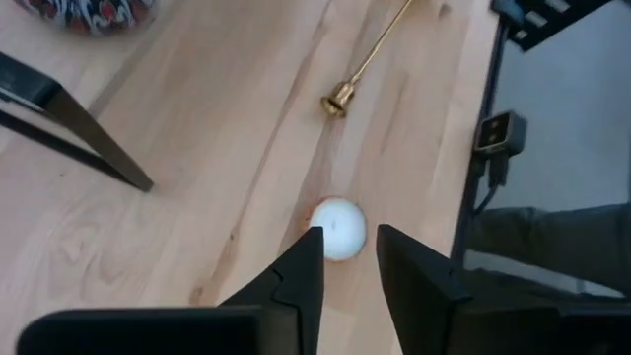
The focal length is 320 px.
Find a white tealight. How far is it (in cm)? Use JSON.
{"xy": [338, 215], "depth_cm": 29.1}
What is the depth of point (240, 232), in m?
0.292
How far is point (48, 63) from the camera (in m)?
0.140
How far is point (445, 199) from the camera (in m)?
0.368
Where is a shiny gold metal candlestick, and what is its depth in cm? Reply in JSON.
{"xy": [336, 103], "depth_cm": 32.9}
